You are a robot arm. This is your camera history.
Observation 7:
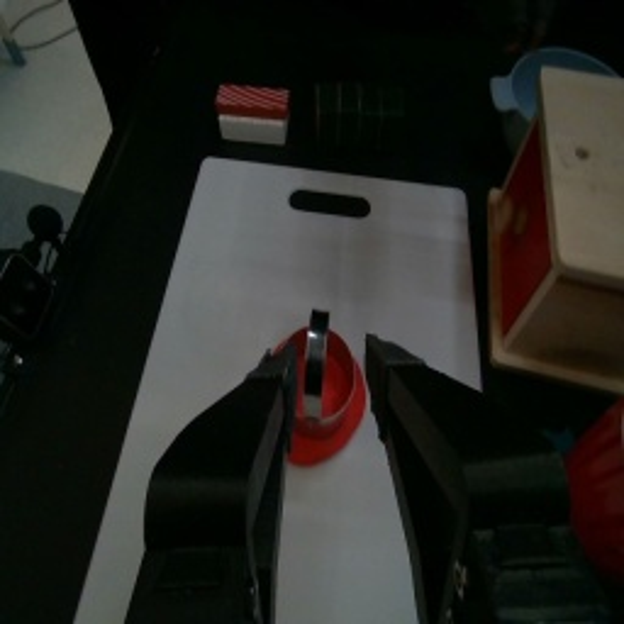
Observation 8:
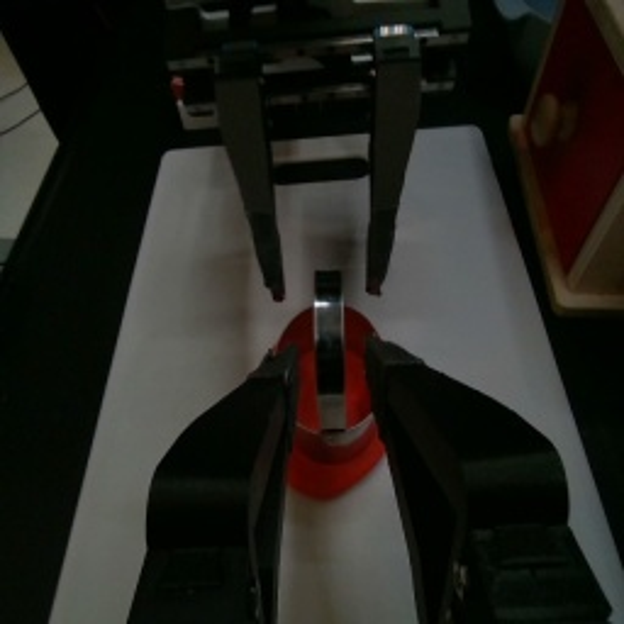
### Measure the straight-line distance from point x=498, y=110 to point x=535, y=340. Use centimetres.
17.8 cm.

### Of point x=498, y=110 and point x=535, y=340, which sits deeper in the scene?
Point x=498, y=110.

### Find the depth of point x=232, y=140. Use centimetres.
17.6 cm.

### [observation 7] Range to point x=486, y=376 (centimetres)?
30.9 cm.

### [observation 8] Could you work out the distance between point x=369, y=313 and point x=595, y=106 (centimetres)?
15.6 cm.

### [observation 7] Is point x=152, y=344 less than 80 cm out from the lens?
Yep.

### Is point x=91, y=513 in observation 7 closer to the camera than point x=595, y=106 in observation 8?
Nope.

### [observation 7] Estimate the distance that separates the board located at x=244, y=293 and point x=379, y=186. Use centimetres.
16.0 cm.

